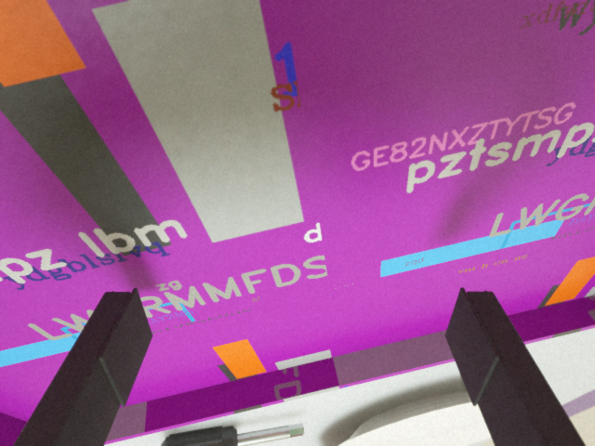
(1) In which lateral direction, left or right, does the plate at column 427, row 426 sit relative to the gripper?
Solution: Right
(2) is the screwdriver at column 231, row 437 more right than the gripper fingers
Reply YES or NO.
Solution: NO
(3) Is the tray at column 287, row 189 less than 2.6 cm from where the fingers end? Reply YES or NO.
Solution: NO
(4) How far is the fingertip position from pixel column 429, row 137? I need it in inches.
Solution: 2.4 in
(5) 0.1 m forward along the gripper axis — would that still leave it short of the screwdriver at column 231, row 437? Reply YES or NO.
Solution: NO
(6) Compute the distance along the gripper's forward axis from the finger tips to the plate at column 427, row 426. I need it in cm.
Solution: 11.2 cm
